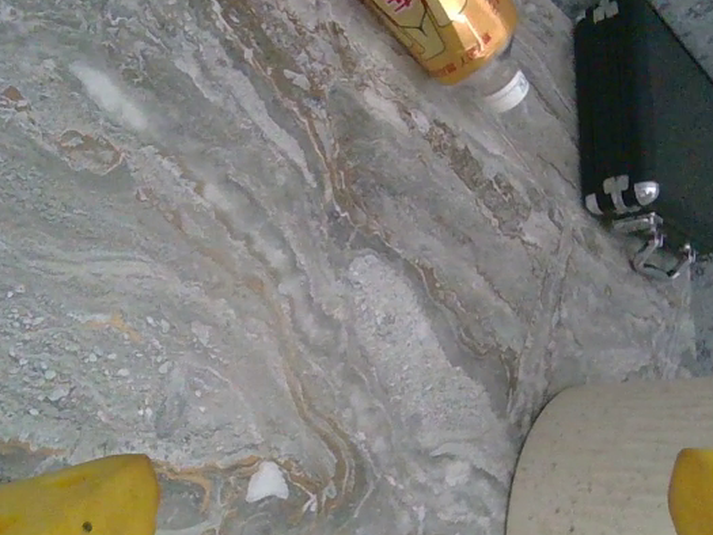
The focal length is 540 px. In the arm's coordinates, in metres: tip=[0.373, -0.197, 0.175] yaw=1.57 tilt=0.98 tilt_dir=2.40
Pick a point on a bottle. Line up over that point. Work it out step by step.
Bottle: pixel (446, 6)
Going straight down, the gripper lands at: (119, 436)
Gap right in the image ≈ 0.125 m
Gap up in the image ≈ 0.227 m
Image right, in the arm's axes = (cos(yaw), sin(yaw)) = (cos(1.57), sin(1.57)) = (0.001, 1.000)
Image up, in the arm's axes = (-sin(yaw), cos(yaw)) = (-1.000, 0.001)
Move = gap right × image right + gap up × image up = 0.125 × (0.001, 1.000) + 0.227 × (-1.000, 0.001) = (-0.227, 0.125) m
Goal = tip + move = (0.373, -0.197) + (-0.227, 0.125) = (0.146, -0.072) m
Length of the move = √((-0.227)² + 0.125²) = 0.259 m
Lined up before the move (within 0.02 m)? 0.259 ≥ 0.02, so no
